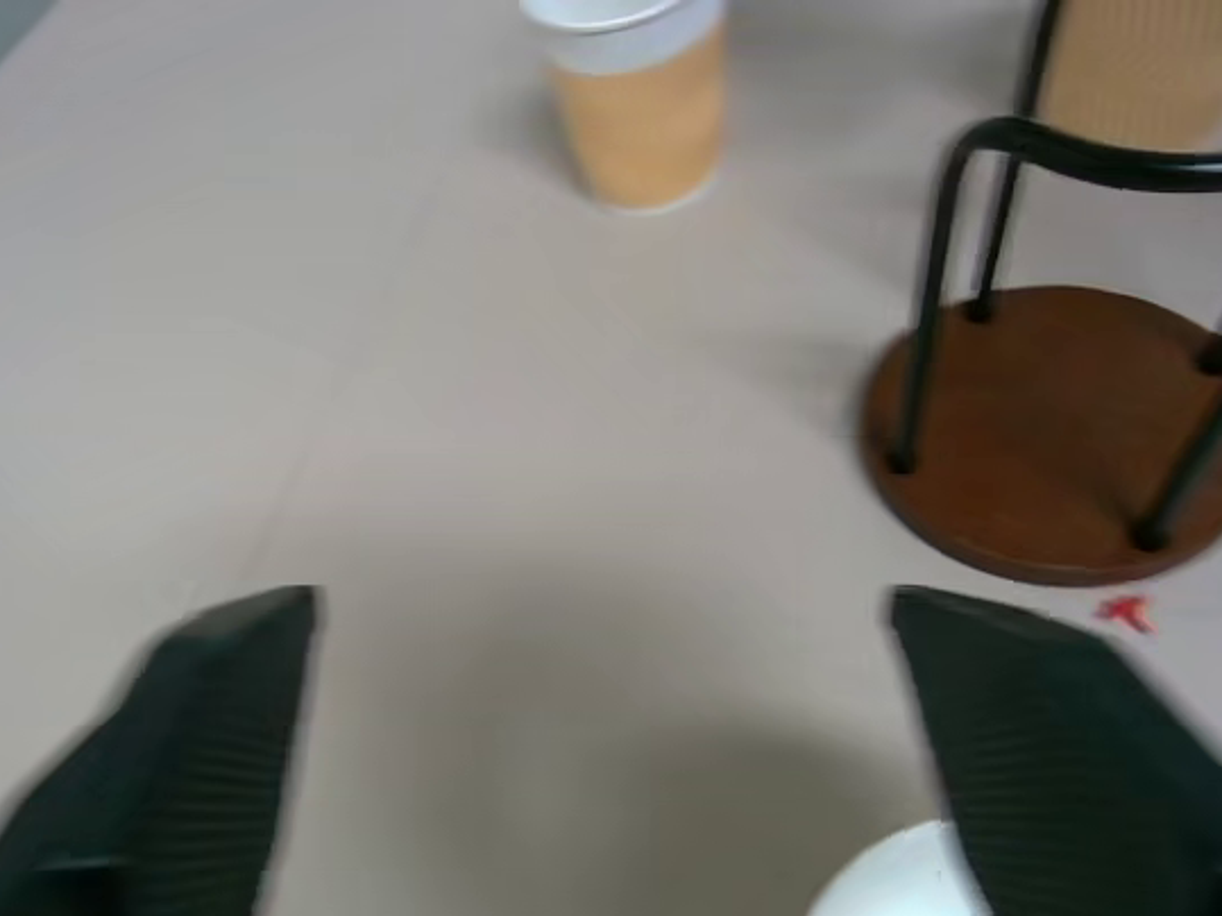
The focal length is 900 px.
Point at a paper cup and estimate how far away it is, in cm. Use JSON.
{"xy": [633, 62], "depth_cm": 29.9}
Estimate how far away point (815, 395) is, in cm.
29.1
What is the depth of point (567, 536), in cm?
28.6
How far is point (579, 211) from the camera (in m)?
0.371
